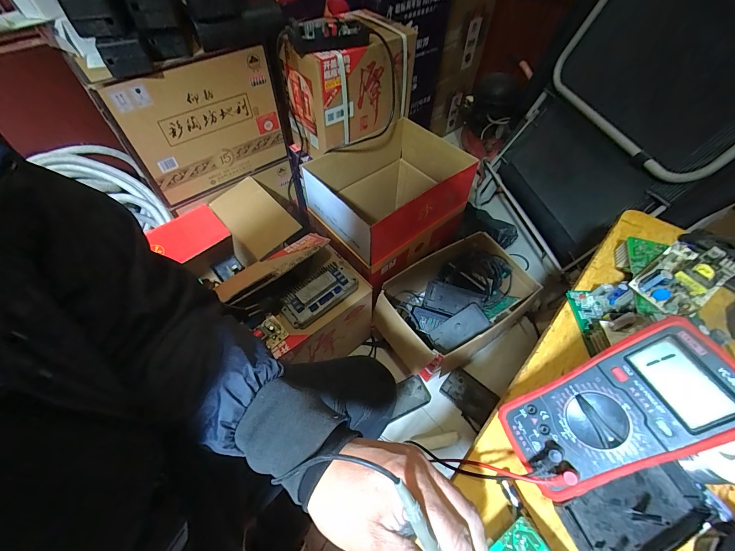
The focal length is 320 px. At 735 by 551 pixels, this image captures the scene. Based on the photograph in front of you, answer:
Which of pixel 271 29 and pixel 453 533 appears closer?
pixel 453 533

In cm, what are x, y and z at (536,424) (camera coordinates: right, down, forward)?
(16.0, 14.1, 30.2)

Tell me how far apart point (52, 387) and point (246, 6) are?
2.419 feet

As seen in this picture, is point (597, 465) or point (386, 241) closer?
point (597, 465)

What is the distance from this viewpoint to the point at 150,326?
27.3cm

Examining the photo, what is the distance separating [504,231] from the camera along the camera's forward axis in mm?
1097

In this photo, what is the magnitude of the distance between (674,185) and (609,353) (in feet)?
1.88

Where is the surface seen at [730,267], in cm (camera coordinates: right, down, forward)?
(42.6, -0.9, 37.4)

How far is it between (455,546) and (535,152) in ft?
3.41

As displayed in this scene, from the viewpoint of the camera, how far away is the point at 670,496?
0.30 metres

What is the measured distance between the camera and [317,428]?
0.836 ft

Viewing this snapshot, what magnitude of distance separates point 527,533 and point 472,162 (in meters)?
0.75

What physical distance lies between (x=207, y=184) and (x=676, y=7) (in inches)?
43.94

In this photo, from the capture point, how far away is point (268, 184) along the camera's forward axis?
989 mm

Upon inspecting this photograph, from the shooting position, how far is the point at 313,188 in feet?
2.59

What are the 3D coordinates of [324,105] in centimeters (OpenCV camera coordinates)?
(-10.3, -40.8, 76.2)

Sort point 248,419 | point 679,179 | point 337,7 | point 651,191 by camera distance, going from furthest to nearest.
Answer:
point 337,7 > point 651,191 > point 679,179 > point 248,419

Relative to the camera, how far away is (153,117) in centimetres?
68.3

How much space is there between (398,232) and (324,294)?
9.98 inches

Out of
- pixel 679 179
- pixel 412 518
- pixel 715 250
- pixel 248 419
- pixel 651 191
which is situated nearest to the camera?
pixel 412 518

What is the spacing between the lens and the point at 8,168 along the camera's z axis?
0.17 m

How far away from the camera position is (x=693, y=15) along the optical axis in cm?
65.1
